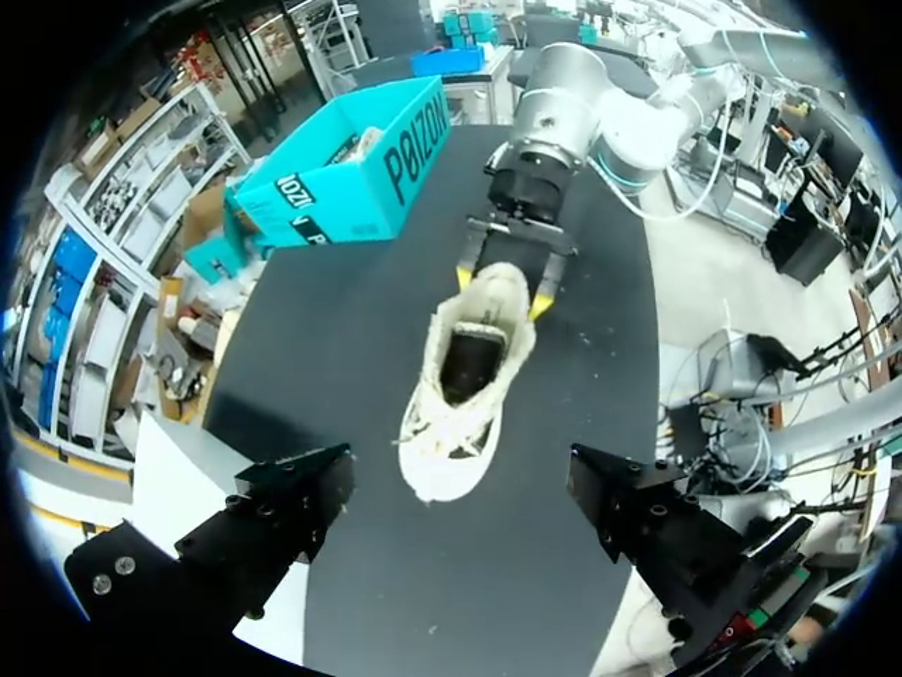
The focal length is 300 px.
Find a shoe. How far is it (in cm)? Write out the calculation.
Pixel: (481, 339)
Edges: (423, 366), (504, 396)
Size in pixels = √((504 − 423)² + (396 − 366)²) = 86 px
Physical size ≈ 7.3 cm
Depth = focal length × physical size ÷ size in pixels = 300 × 7.3 ÷ 86 = 25.5 cm
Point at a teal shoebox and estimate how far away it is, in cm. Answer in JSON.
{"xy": [305, 196], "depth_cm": 36.3}
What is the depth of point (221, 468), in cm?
26.8
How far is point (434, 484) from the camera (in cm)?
25.9
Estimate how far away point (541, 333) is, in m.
0.348
